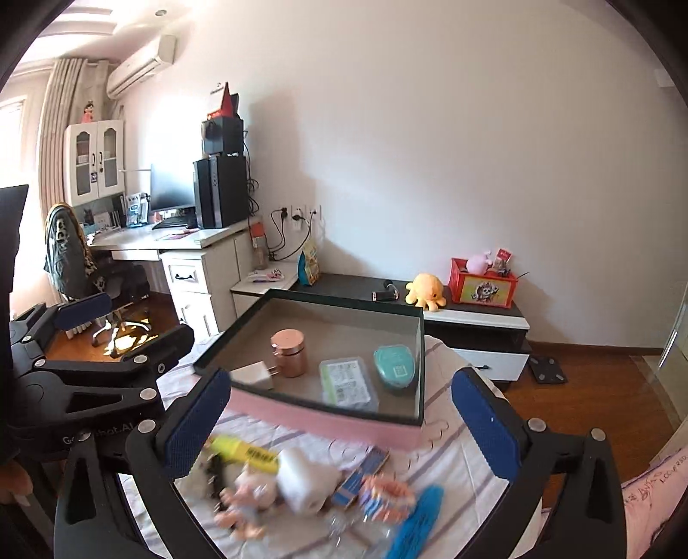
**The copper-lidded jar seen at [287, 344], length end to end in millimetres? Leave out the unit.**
68

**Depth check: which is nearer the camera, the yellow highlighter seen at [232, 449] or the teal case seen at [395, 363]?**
yellow highlighter

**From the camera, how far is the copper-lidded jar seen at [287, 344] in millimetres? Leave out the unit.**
345

